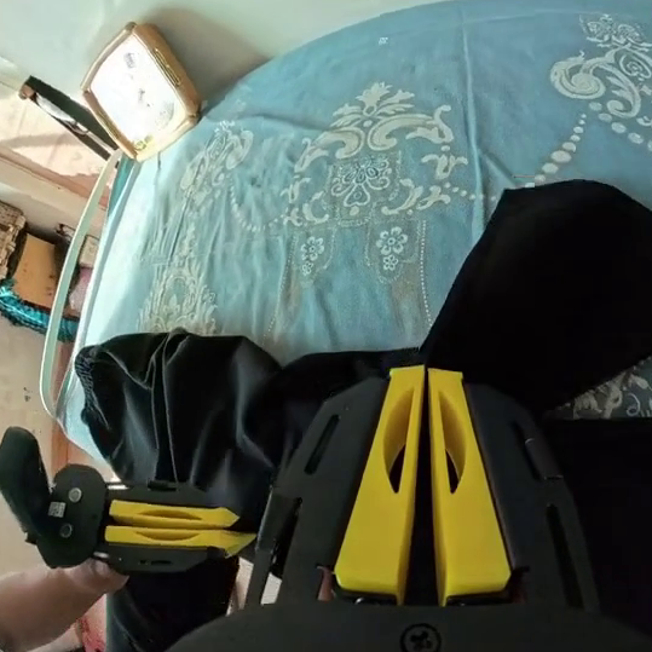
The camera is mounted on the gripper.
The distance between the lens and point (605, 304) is 23 cm.
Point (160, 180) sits 93 cm from the camera.
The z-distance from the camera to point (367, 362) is 36 cm.
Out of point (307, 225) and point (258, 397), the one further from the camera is point (307, 225).
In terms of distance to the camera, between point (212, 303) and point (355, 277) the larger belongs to point (212, 303).
